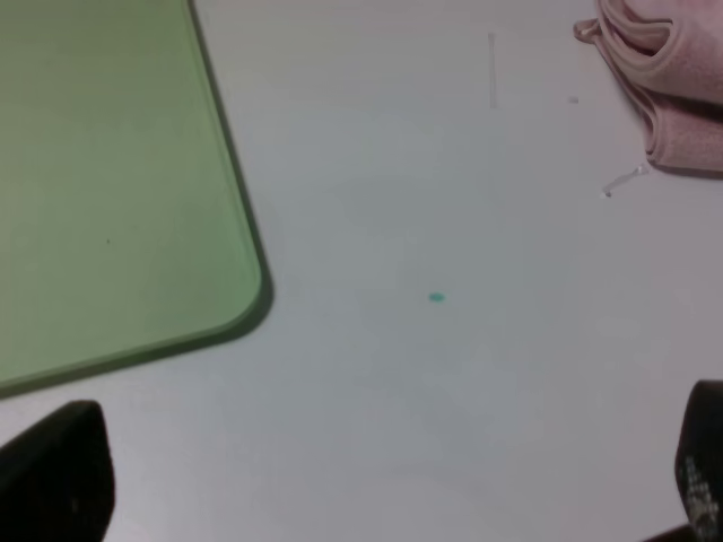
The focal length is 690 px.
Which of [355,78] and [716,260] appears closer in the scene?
[716,260]

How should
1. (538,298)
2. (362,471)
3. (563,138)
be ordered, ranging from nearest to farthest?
(362,471), (538,298), (563,138)

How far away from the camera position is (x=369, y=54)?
542 millimetres

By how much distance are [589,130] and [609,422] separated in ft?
0.73

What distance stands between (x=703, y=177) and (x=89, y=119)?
17.00 inches

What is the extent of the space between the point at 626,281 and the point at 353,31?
292 mm

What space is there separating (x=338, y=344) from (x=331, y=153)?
0.15 m

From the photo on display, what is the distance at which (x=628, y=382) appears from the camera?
394 millimetres

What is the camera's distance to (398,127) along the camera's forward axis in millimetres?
500

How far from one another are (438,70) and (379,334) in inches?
9.25

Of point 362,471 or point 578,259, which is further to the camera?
point 578,259

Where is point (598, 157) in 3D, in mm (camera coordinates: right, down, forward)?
(167, -77, 486)

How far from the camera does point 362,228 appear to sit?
45.0 centimetres

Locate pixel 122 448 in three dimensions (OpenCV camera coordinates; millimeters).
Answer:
(-127, 97, 369)

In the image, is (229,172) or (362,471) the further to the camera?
(229,172)

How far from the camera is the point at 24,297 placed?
41.6 cm

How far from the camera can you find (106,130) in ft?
1.61

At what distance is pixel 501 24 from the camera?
22.19 inches

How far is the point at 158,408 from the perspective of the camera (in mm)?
382

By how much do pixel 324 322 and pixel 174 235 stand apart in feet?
0.38

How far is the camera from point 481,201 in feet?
1.52

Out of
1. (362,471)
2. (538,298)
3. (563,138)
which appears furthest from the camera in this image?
(563,138)

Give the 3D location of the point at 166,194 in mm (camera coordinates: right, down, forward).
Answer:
(-129, -49, 461)
